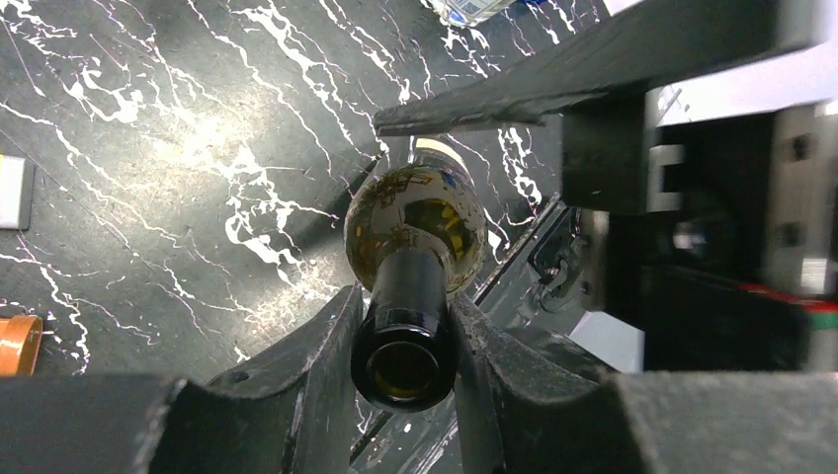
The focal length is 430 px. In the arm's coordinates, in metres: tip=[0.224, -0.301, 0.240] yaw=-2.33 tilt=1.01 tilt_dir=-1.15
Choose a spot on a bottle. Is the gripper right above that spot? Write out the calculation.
Bottle: at (414, 231)
Where the gripper would land: (404, 291)
Error right in the image ≈ 0.020 m
Error up in the image ≈ 0.022 m
Image right, in the arm's axes = (cos(yaw), sin(yaw)) = (cos(-2.33), sin(-2.33)) = (-0.688, -0.725)
Image up, in the arm's axes = (-sin(yaw), cos(yaw)) = (0.725, -0.688)
Move = error right × image right + error up × image up = 0.020 × (-0.688, -0.725) + 0.022 × (0.725, -0.688) = (0.002, -0.030) m
Goal = tip + move = (0.224, -0.301) + (0.002, -0.030) = (0.226, -0.331) m
Distance to move = √(0.002² + (-0.030)²) = 0.030 m
Lined up (within 0.02 m)? 0.030 ≥ 0.02, so no
